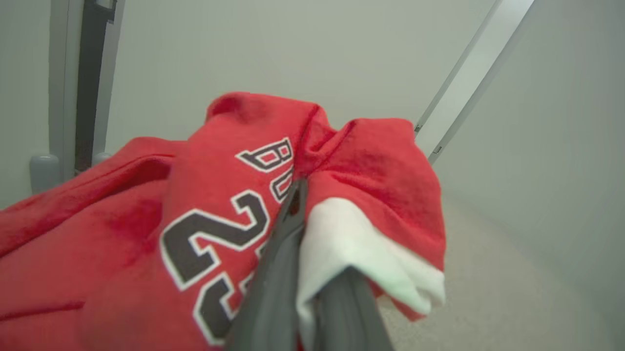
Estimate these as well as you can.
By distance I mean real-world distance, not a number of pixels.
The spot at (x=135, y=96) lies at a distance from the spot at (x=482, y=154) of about 89.2 cm.
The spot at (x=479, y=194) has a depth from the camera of 73.2 cm.
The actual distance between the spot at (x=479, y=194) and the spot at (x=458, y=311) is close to 58.9 cm.
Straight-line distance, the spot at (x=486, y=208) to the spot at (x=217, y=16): 86.2 cm.
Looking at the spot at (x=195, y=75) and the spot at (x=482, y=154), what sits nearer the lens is the spot at (x=195, y=75).
